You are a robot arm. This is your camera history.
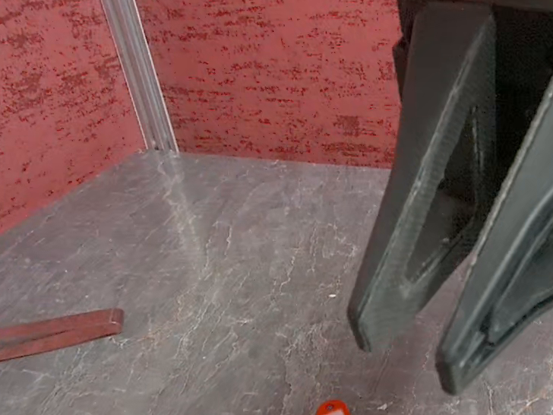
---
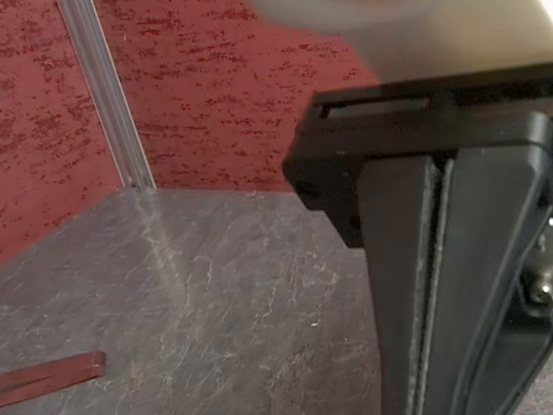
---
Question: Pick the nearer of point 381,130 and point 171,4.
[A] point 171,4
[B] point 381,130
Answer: B

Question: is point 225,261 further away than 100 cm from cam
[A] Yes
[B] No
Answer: B

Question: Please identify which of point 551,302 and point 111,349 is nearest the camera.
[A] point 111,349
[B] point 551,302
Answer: B

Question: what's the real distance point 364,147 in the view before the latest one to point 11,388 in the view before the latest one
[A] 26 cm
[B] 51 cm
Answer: B

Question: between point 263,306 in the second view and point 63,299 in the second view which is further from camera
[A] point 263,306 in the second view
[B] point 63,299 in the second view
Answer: B

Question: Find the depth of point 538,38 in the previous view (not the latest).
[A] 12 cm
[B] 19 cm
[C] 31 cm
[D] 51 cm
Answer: A

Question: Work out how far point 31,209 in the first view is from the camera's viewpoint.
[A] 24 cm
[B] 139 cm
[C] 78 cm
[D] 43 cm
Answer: C

